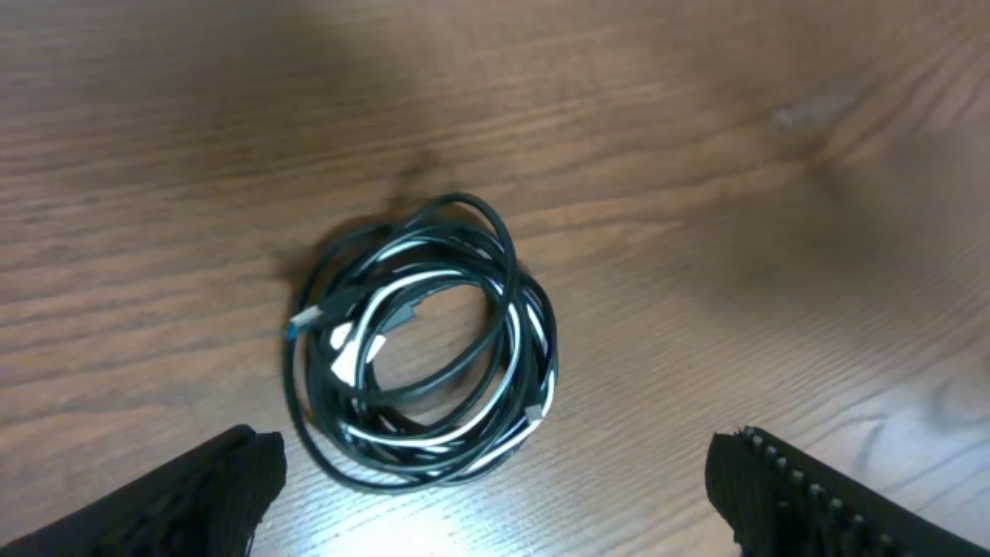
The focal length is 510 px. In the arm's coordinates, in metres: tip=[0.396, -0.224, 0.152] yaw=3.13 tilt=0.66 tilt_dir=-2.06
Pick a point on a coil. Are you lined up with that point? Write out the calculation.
Coil: pixel (518, 334)
Going straight down, the gripper lands at: (389, 387)
Error right in the picture: about 0.058 m
Error up in the picture: about 0.025 m
Picture right, in the arm's axes = (cos(yaw), sin(yaw)) = (cos(3.13), sin(3.13)) = (-1.000, 0.012)
Picture up, in the arm's axes = (-sin(yaw), cos(yaw)) = (-0.012, -1.000)
Move = error right * picture right + error up * picture up = 0.058 * (-1.000, 0.012) + 0.025 * (-0.012, -1.000) = (-0.058, -0.024) m
Goal = tip + move = (0.396, -0.224) + (-0.058, -0.024) = (0.338, -0.248) m
Length of the move = sqrt((-0.058)^2 + (-0.024)^2) = 0.063 m
Lined up (within 0.02 m)? 0.063 >= 0.02, so no
